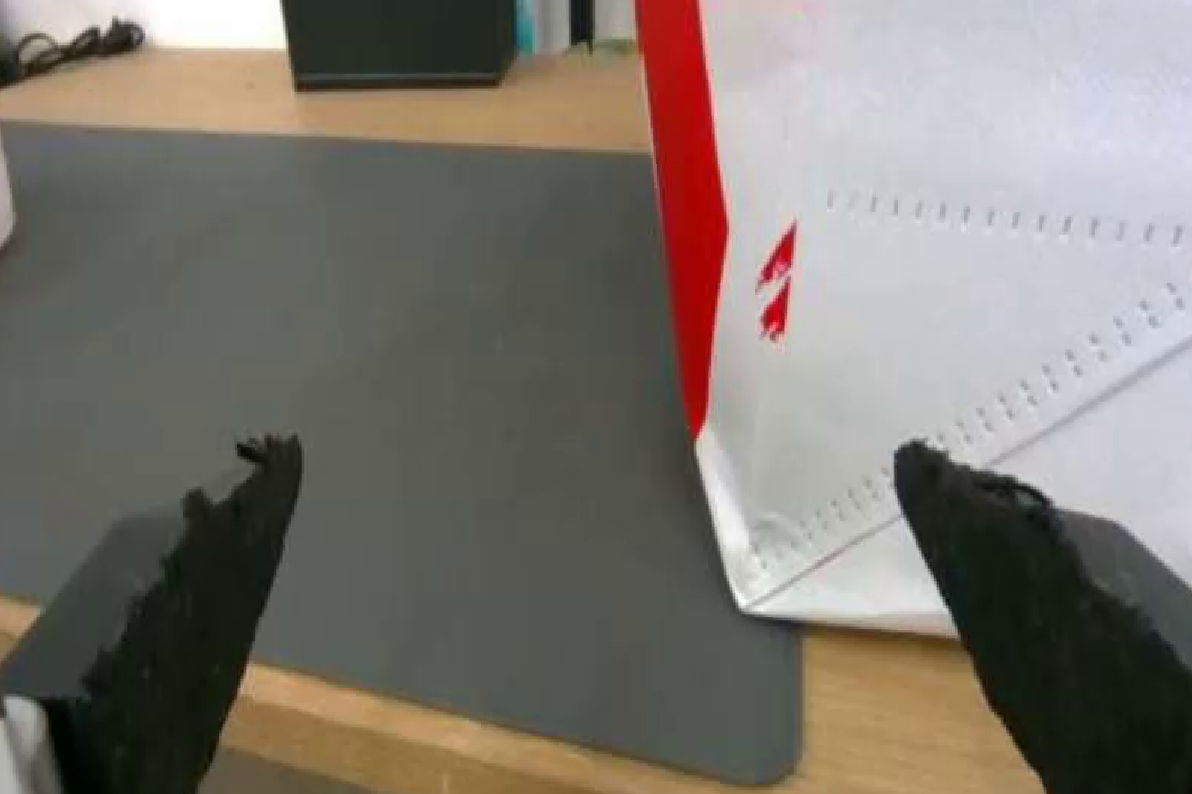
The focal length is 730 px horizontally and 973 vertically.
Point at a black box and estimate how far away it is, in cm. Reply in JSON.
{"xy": [389, 5], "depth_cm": 65.9}
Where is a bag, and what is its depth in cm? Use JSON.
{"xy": [955, 154], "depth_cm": 16.3}
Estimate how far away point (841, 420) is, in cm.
19.6
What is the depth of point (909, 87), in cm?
16.2
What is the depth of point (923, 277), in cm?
17.5
